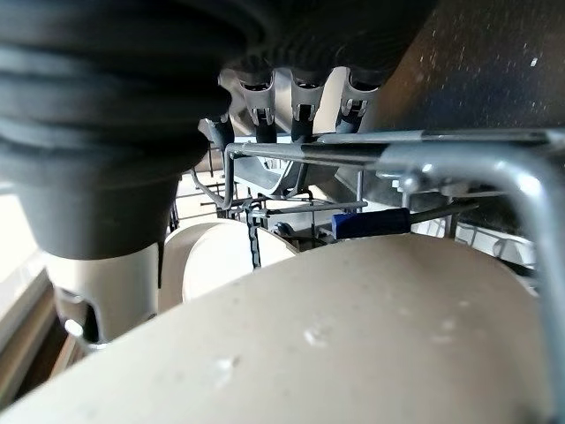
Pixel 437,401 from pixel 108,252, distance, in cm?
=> 7.9 centimetres
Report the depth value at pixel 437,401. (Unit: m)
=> 0.047 metres
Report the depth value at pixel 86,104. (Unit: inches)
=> 1.9 inches
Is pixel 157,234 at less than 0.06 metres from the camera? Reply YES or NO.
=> NO
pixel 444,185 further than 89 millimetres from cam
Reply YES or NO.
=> NO
